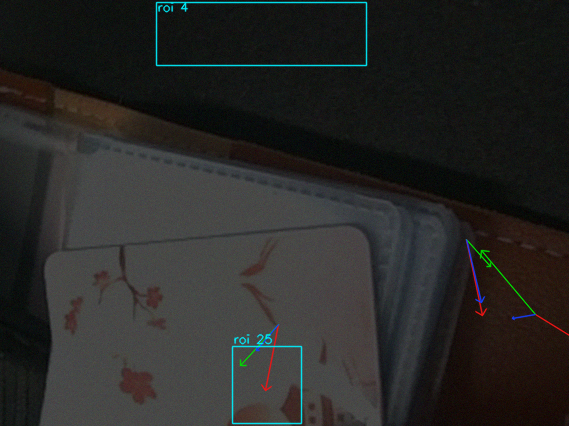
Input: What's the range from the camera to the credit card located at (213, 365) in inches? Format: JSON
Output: {"value_in": 4.0}
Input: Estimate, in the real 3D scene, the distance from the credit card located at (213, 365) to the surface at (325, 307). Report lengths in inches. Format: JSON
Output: {"value_in": 0.7}
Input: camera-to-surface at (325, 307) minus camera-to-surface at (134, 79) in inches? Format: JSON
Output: {"value_in": -1.4}
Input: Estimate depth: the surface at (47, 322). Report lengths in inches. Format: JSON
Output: {"value_in": 5.1}
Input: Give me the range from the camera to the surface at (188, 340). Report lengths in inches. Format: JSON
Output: {"value_in": 4.0}
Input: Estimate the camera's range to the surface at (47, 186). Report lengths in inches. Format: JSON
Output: {"value_in": 5.0}
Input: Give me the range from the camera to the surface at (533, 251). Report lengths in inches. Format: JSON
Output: {"value_in": 3.5}
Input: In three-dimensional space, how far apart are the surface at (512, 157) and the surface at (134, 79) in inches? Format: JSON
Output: {"value_in": 2.6}
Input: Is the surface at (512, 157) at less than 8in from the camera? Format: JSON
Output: {"value": true}
